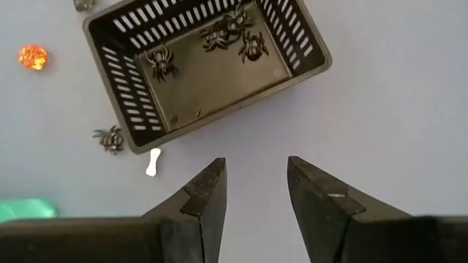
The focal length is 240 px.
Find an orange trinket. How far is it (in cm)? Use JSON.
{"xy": [33, 56], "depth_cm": 23.1}
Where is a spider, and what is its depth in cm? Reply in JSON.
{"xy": [110, 139], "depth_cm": 22.4}
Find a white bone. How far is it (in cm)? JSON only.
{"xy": [152, 162], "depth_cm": 22.0}
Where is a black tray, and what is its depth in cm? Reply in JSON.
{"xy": [208, 66], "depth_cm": 22.4}
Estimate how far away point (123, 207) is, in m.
0.22
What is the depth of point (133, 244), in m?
0.04
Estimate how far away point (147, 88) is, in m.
0.22
